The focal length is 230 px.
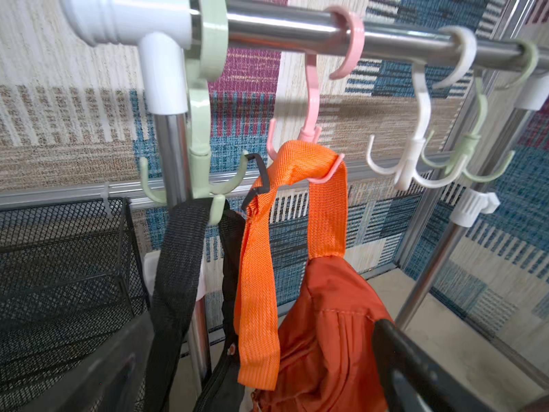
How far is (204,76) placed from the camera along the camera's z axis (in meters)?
0.123

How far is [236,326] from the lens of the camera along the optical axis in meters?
0.196

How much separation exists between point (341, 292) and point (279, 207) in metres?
0.272

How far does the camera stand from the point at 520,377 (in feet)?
1.870

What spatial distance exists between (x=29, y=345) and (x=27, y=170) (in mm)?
287

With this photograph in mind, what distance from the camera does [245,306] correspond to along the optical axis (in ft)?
0.593

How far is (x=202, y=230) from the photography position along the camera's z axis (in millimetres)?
148

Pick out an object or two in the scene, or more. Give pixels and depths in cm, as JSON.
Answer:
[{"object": "strap", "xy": [258, 285], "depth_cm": 17.7}]

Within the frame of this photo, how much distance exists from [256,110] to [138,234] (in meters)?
0.270

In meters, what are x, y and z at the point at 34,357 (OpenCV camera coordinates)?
(-0.398, 0.236, 0.366)

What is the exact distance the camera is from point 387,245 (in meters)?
0.799

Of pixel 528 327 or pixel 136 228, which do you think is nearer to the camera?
pixel 136 228

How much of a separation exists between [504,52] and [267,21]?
0.224m

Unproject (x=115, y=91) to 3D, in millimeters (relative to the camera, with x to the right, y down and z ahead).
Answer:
(-192, -129, 264)

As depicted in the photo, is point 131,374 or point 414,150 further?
point 414,150

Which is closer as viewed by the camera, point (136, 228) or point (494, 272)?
point (136, 228)

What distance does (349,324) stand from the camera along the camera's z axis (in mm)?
228

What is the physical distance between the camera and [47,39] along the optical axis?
21.6cm
